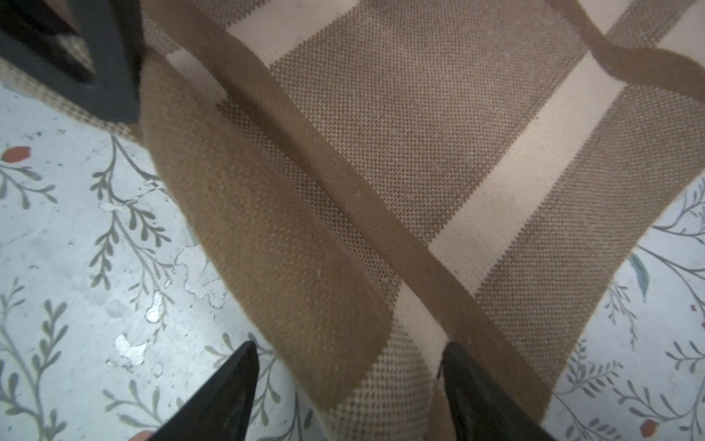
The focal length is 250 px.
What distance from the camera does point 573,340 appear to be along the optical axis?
140 millimetres

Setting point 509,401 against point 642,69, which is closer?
point 509,401

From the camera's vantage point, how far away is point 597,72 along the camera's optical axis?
6.22 inches

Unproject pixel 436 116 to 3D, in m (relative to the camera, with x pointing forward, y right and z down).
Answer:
(0.134, 0.045, -0.052)

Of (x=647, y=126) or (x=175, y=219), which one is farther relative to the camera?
(x=647, y=126)

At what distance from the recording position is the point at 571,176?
146 millimetres

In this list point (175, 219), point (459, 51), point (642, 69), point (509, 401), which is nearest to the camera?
point (509, 401)

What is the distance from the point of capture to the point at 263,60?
12.5 centimetres

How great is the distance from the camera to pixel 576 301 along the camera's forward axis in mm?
143

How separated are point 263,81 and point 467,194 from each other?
118 millimetres

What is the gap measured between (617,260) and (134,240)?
260mm

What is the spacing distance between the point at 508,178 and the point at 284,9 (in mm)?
146

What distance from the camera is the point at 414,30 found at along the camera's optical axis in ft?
0.454

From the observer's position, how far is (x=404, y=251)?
12.8 centimetres

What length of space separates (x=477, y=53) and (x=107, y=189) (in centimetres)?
20.5

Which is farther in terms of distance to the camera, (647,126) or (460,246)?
(647,126)

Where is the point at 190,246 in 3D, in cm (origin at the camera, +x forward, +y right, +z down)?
(12.0, -7.8, 1.1)

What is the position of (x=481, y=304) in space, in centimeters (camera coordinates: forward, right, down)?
(13.2, 6.7, 4.1)

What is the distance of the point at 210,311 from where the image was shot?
4.62 inches

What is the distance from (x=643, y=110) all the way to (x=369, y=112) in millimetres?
179

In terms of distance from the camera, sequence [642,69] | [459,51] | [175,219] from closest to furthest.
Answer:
[175,219] < [459,51] < [642,69]

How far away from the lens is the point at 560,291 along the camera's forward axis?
14.2 cm

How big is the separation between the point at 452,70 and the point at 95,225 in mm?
194
